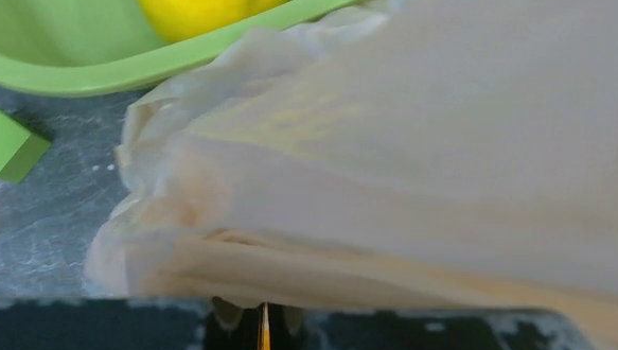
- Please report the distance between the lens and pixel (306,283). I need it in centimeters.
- 8.8 centimeters.
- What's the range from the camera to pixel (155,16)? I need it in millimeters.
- 179 millimeters.
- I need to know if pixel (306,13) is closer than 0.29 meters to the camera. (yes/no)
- Yes.
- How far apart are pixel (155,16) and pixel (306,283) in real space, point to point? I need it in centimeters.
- 13.8 centimeters.
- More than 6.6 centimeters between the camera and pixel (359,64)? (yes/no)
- Yes.
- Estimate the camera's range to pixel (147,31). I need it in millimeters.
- 220 millimeters.
